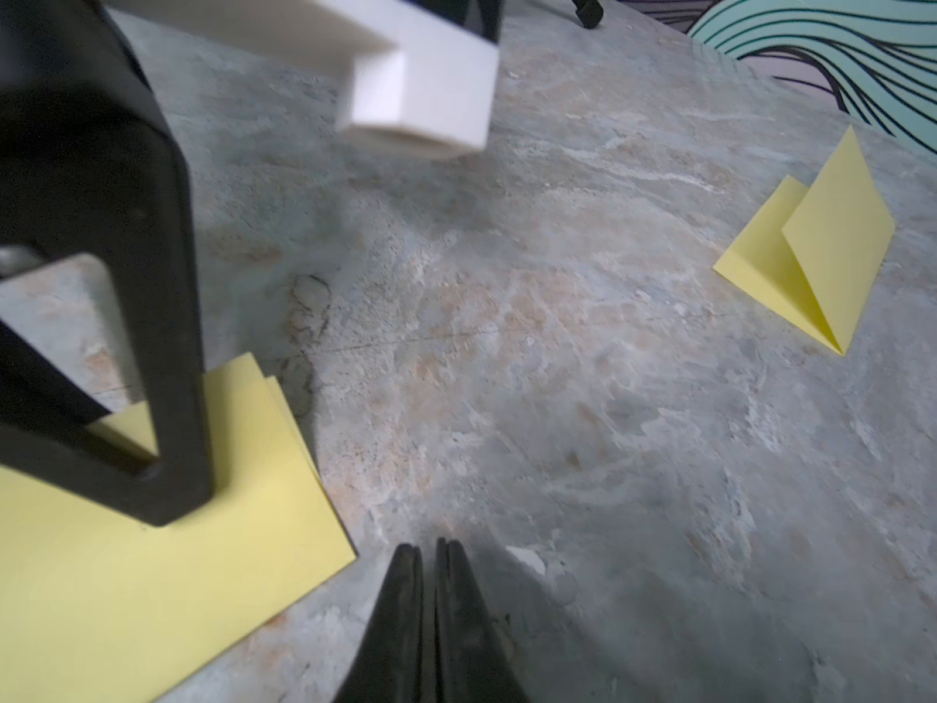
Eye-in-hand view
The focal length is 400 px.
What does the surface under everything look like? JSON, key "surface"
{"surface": "grey mottled stone-look surface with brownish patches"}

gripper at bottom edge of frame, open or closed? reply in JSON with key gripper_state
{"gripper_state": "nearly closed, small gap between the tips"}

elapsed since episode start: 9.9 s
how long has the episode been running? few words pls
9.9 s

gripper to the paper at (61, 579): go left or go right?
left

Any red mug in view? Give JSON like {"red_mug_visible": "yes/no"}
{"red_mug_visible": "no"}

